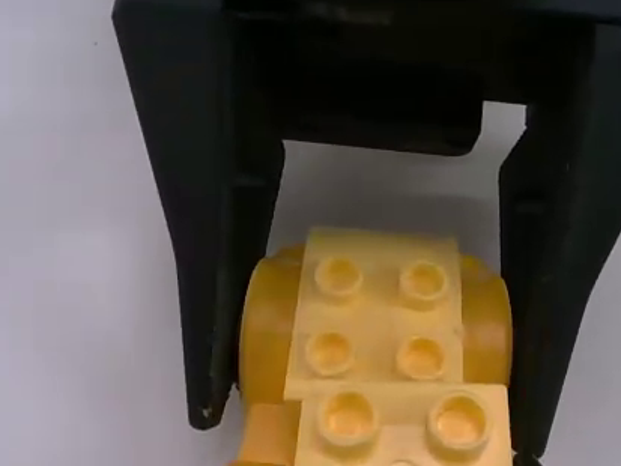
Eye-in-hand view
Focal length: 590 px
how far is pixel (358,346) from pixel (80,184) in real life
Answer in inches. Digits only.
5
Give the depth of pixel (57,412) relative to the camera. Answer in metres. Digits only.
0.14
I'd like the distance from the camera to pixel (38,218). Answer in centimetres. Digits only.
18
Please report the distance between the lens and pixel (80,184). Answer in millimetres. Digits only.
186
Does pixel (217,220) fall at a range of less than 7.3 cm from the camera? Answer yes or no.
no
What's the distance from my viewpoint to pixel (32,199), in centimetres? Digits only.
18
